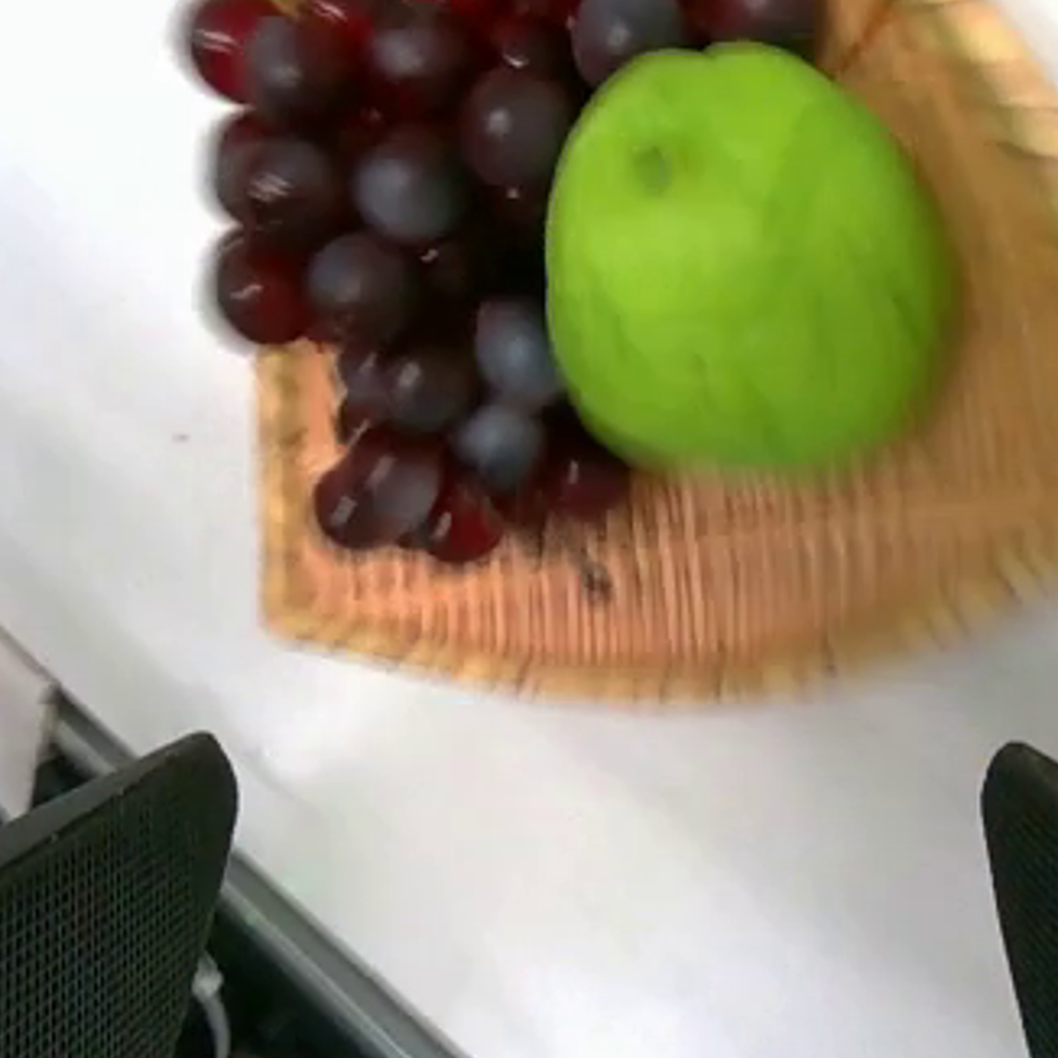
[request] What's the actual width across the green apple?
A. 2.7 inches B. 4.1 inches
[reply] A
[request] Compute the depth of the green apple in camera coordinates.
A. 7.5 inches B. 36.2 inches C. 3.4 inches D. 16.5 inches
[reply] A
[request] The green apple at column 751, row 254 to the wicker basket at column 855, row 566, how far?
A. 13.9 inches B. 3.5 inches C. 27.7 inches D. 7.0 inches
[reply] B
